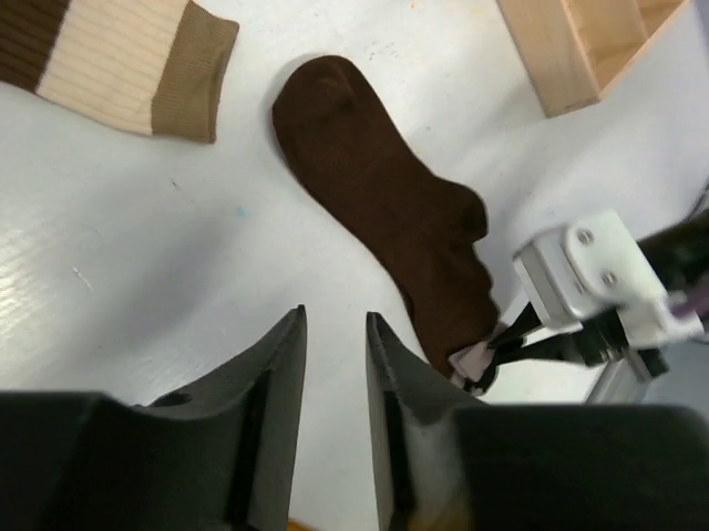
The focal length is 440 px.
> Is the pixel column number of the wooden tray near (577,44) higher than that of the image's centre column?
yes
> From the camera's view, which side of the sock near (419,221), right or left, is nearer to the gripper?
left
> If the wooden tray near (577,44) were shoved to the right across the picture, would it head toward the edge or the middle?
the edge
